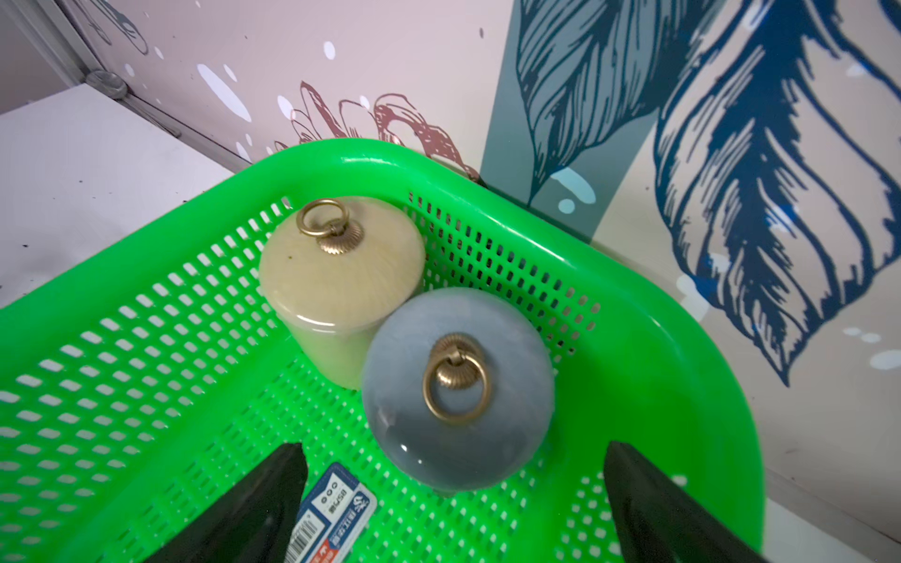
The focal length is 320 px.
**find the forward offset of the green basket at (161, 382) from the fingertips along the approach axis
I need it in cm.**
6.5 centimetres.

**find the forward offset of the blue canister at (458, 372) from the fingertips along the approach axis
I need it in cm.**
3.2 centimetres.

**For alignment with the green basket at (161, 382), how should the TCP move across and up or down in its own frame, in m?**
Left by 0.158 metres, then down by 0.035 metres.

